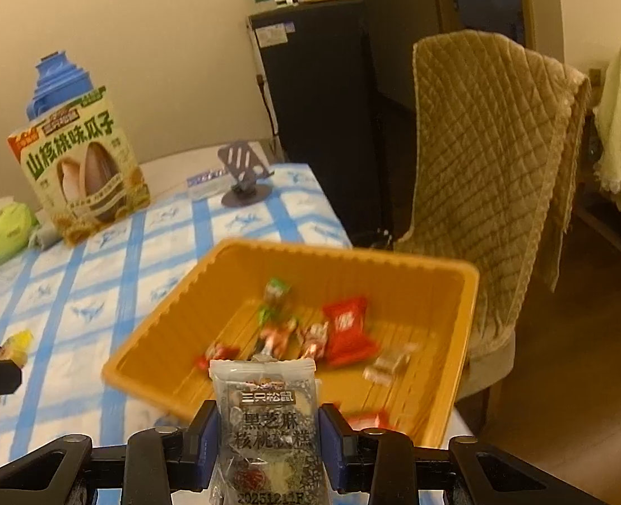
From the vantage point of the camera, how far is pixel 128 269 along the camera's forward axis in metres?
0.57

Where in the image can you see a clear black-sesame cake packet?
(268, 429)

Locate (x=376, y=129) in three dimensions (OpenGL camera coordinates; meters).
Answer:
(0.187, 0.343, -1.124)

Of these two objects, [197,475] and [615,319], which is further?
[615,319]

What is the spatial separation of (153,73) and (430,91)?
2.819 ft

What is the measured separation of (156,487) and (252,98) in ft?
4.55

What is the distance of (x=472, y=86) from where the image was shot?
726 mm

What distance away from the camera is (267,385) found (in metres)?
0.13

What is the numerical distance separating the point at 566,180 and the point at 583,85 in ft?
0.57

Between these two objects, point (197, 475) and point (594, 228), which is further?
point (594, 228)

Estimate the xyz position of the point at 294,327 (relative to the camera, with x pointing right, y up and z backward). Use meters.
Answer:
(-0.015, -0.073, -0.402)

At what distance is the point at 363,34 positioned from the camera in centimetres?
99.5

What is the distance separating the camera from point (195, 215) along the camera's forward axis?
675 mm

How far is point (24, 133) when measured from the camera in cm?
55.6

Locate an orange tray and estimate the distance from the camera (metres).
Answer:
[455,317], 0.310 metres

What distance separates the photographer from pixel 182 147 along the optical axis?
1.35 meters

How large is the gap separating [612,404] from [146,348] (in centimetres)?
131.9

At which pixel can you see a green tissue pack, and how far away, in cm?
[7,230], 71.7 cm

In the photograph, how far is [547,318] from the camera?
1.32 metres

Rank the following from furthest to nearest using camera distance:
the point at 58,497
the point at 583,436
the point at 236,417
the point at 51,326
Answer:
the point at 583,436 > the point at 51,326 > the point at 236,417 > the point at 58,497
